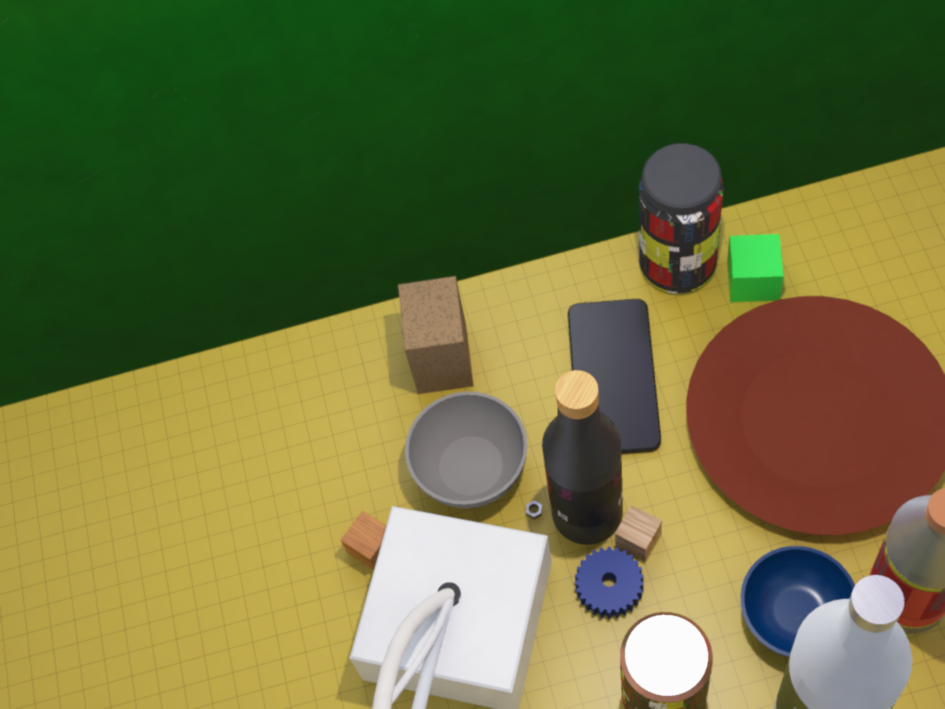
What distance is the spot at (266, 605) from the camera at in m?
Answer: 1.21
Camera distance of the bowl at (790, 593) in m?
Answer: 1.17
Find the depth of the bottle at (582, 463). Give it in m.
Answer: 1.07
Work out which of the spot at (851, 626) and the spot at (820, 348) is closer to the camera.
Answer: spot at (851, 626)
distance from the bottle at (582, 463) to the jar at (679, 218) in m?
Answer: 0.25
Is the gap between the camera and the jar at (679, 218) smaller than 2 m? Answer yes or no.
Answer: Yes
Guess how far the plate at (819, 414) is from the lens. Give it in m.
Answer: 1.23
If I'm looking through this camera, how far away is the spot at (73, 126) in m?
Answer: 1.42
